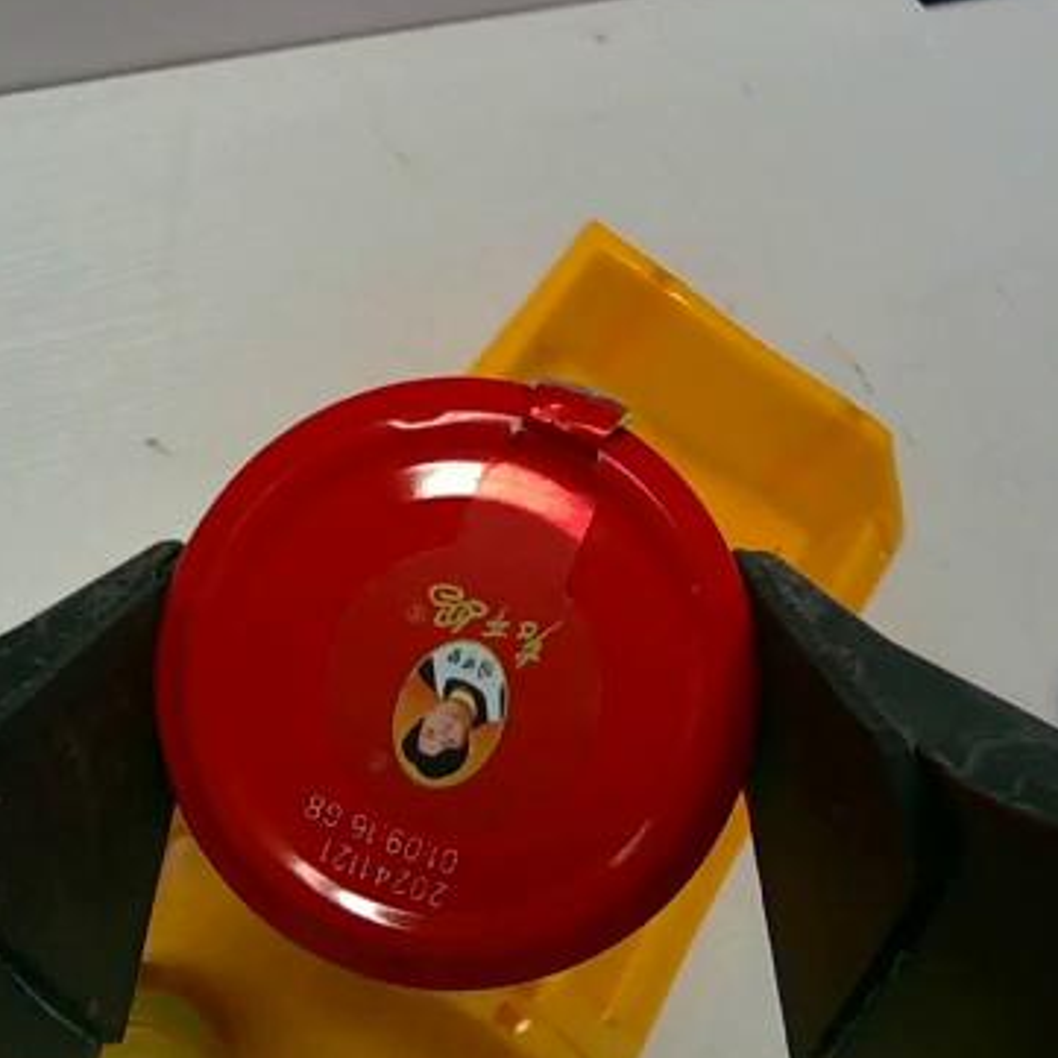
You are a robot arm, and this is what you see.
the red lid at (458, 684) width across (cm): 6
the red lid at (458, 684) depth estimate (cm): 12
